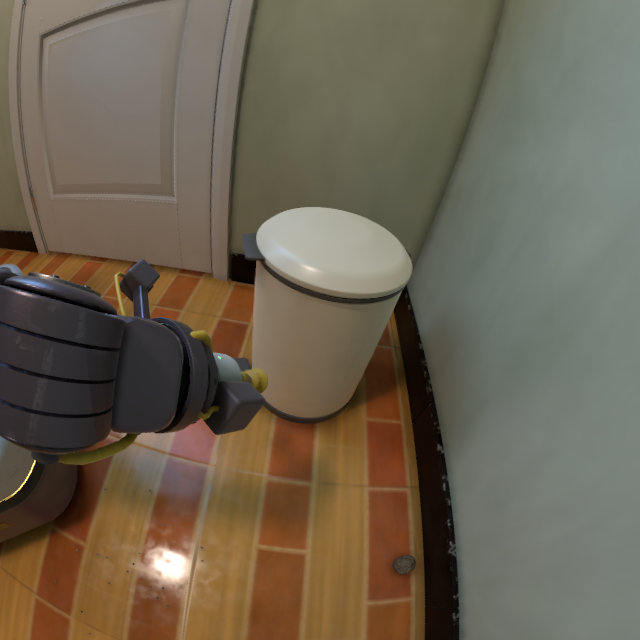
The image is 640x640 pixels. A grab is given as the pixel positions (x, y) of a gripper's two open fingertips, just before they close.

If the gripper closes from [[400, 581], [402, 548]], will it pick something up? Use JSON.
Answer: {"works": true}

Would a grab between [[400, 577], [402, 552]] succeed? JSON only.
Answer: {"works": true}

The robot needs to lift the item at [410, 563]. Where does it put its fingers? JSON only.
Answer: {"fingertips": [[402, 550], [402, 579]]}

